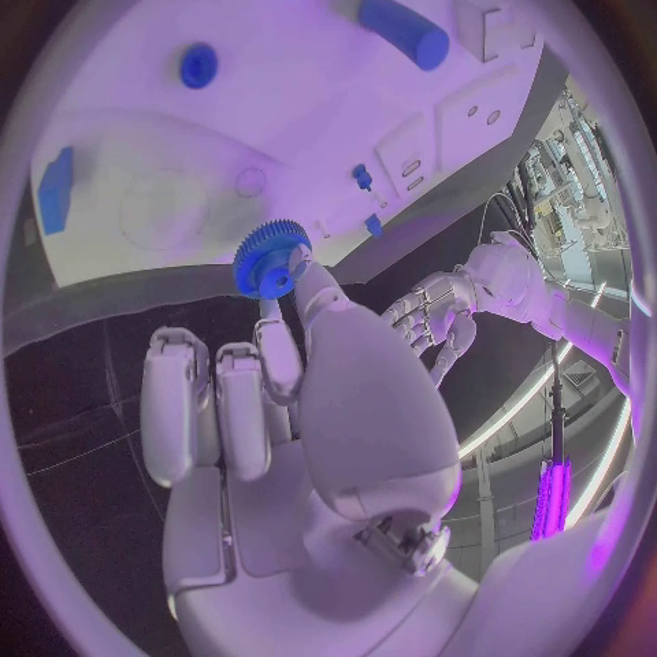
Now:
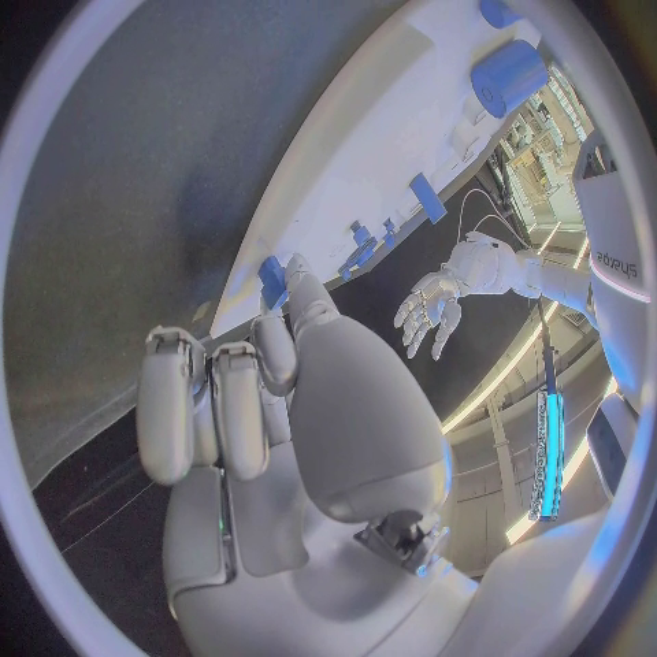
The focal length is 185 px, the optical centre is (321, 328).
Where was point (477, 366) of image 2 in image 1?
[472, 412]
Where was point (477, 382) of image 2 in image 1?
[470, 430]
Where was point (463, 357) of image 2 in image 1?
[459, 400]
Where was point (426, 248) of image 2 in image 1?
[434, 267]
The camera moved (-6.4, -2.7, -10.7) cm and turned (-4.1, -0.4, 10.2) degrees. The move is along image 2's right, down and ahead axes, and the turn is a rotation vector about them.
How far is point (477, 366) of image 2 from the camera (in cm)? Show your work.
Match in image 1: (472, 412)
Lens distortion: too large to triangulate
Depth ≈ 109.0 cm
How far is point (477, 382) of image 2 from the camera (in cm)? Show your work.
Match in image 1: (470, 430)
Lens distortion: too large to triangulate
Depth ≈ 111.2 cm
